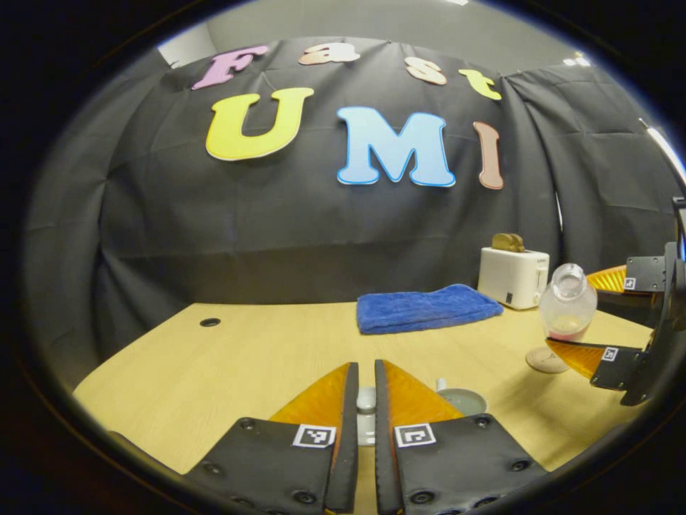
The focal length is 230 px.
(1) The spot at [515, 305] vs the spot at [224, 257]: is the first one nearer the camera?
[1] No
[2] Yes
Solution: [2]
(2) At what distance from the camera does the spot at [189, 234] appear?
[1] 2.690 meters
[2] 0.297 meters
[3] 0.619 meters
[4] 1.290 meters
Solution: [3]
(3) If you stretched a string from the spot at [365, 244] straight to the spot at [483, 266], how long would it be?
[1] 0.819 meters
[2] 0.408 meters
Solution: [2]
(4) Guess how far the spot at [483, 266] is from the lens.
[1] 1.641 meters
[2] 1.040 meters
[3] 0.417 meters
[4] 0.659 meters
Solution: [4]
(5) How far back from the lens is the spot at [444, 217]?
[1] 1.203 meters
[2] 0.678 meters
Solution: [2]
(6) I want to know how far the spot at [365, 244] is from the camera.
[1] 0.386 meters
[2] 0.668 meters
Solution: [2]
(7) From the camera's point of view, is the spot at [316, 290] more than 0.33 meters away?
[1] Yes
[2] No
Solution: [1]
